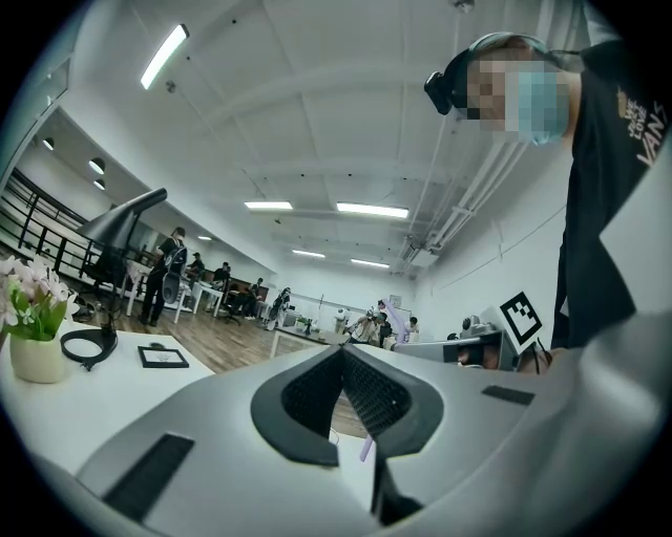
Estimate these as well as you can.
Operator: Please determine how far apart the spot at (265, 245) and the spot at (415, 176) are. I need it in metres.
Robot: approx. 5.32 m
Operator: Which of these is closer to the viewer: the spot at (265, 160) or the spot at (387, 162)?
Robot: the spot at (387, 162)
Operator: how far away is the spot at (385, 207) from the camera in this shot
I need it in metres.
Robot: approx. 2.41 m
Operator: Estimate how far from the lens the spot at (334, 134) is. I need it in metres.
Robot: approx. 2.20 m
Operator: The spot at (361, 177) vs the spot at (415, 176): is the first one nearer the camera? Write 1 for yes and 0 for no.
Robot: 0
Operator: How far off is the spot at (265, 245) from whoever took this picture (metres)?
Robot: approx. 5.69 m
